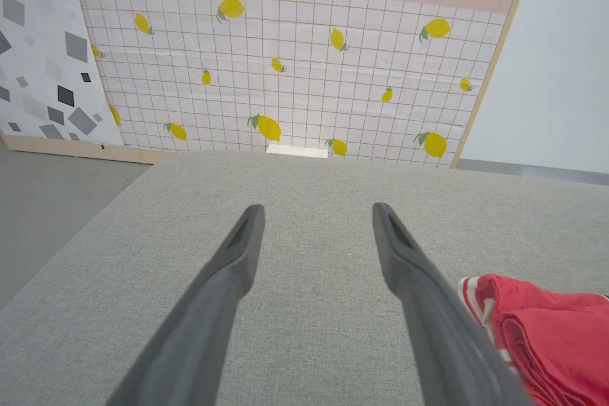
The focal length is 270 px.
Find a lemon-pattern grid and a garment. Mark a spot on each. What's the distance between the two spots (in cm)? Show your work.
Lemon-pattern grid: pixel (346, 76), depth: about 87.4 cm
Garment: pixel (582, 341), depth: about 19.1 cm
Difference across the image: about 48.6 cm
Depth difference = 87.4 - 19.1 = 68.3 cm
Distance = sqrt(difference across the image^2 + depth difference^2) = sqrt(48.6^2 + 68.3^2) = 83.8 cm
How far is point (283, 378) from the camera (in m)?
0.197
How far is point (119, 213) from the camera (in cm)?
34.9
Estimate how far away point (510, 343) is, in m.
0.198
